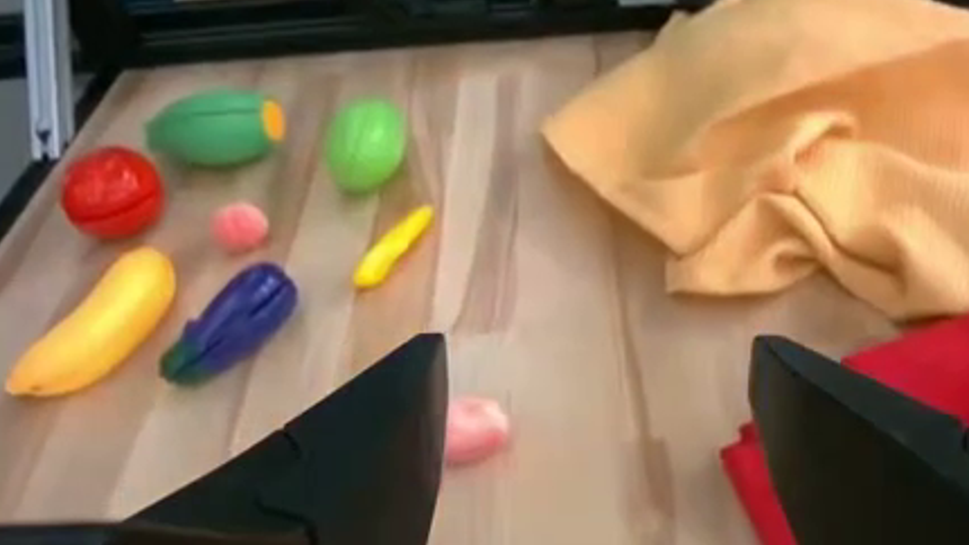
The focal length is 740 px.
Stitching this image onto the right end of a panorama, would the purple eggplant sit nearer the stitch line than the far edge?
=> Yes.
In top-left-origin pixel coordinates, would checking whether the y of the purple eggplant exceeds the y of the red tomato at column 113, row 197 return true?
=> Yes.
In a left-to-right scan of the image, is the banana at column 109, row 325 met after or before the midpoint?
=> Before.
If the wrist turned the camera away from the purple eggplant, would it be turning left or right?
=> Right.
